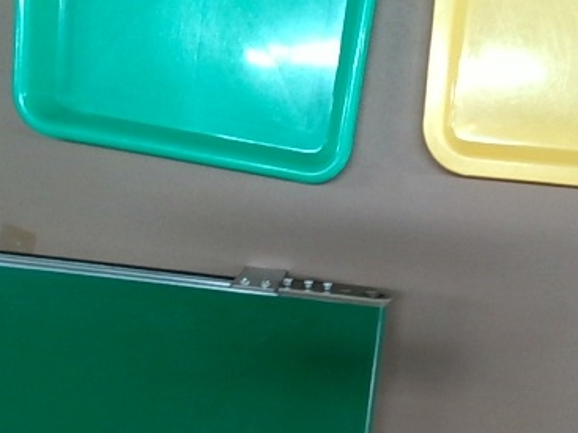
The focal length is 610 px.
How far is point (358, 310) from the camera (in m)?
0.439
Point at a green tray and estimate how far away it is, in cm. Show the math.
Location: (186, 38)
Edges: (16, 41), (366, 50)
Size in pixels = sqrt((366 - 16)^2 + (50 - 41)^2) = 350 px
Physical size: about 25.3 cm
Depth = focal length * physical size / size in pixels = 610 * 25.3 / 350 = 44.1 cm
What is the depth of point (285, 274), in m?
0.487
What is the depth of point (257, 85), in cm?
46.5
